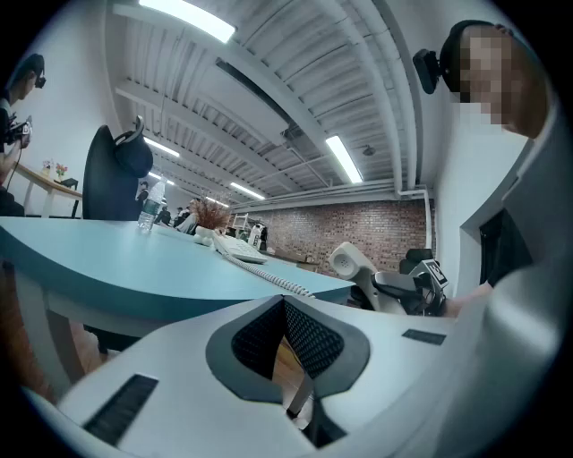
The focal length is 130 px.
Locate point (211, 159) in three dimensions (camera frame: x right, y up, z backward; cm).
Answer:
(-224.9, 210.2, -356.0)

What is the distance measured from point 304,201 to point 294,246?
138.6cm

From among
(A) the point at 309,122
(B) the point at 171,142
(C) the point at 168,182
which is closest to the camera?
(A) the point at 309,122

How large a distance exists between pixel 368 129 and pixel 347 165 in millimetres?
752

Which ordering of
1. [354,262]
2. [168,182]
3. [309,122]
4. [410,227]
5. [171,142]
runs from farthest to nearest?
1. [168,182]
2. [171,142]
3. [410,227]
4. [309,122]
5. [354,262]

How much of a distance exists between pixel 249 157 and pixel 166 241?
3133 mm

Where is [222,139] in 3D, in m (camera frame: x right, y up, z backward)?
(-1.334, 1.895, -2.401)

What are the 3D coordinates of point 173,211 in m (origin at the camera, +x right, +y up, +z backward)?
(-4.100, 0.620, -4.087)

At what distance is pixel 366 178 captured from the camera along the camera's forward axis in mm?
2958

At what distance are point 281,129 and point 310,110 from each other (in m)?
0.562

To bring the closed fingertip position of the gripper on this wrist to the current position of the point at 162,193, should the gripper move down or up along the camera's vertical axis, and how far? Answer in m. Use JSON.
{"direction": "up", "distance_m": 0.200}

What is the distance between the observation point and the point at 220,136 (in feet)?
7.750

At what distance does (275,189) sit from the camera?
4533 millimetres

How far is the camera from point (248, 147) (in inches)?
112.09

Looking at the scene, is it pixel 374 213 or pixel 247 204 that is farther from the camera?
pixel 247 204

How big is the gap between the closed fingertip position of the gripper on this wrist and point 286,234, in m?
4.157

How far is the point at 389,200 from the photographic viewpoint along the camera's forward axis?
2.594 metres

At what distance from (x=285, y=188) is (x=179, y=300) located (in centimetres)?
441.5

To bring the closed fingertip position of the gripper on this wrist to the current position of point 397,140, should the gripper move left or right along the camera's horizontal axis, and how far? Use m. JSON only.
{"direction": "right", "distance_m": 1.443}

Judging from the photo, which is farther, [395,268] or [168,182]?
[168,182]

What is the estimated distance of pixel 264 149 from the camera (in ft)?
9.424

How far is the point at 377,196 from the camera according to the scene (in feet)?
8.798

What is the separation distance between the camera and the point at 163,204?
3.662 metres

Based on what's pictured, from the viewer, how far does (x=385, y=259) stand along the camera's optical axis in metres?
2.420

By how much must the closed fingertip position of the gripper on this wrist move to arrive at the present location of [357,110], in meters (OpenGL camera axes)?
(1.063, 1.815, -1.376)

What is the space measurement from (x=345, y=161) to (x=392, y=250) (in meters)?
2.038
